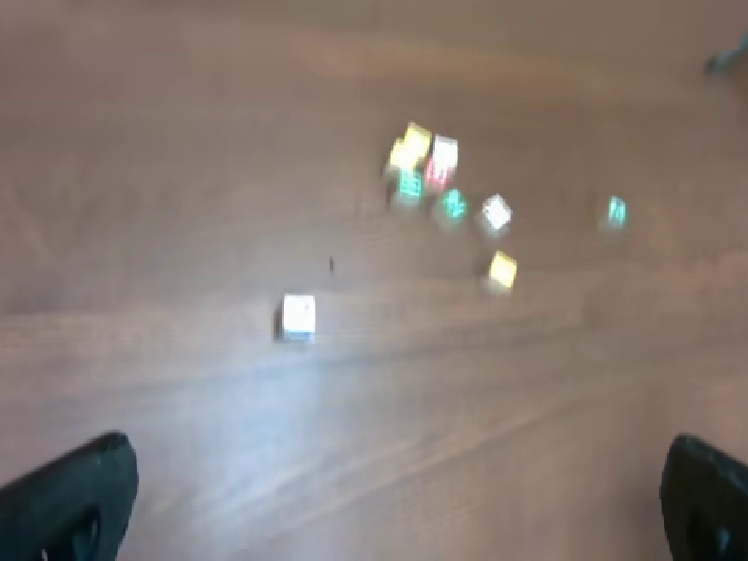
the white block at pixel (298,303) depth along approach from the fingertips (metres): 0.36
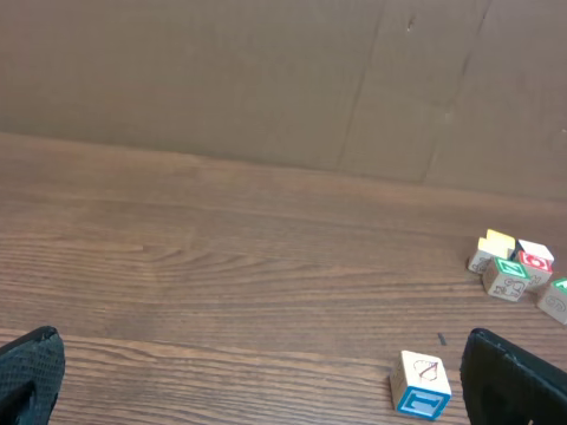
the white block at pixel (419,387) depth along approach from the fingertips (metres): 0.11
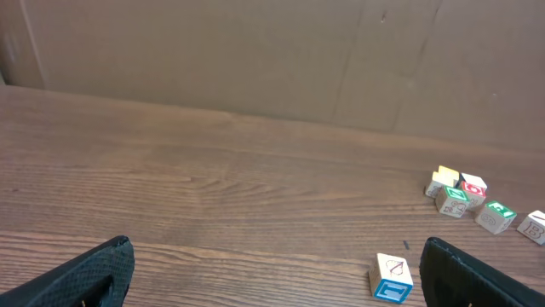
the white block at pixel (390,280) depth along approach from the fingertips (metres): 0.11
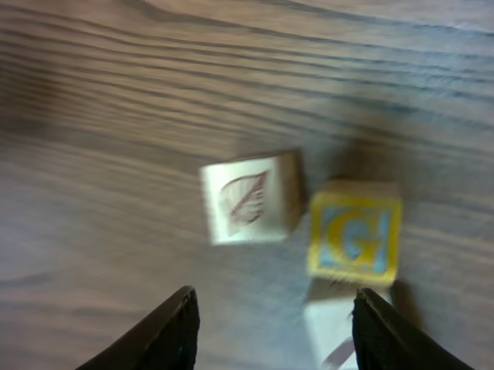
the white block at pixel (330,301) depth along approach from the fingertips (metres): 0.02
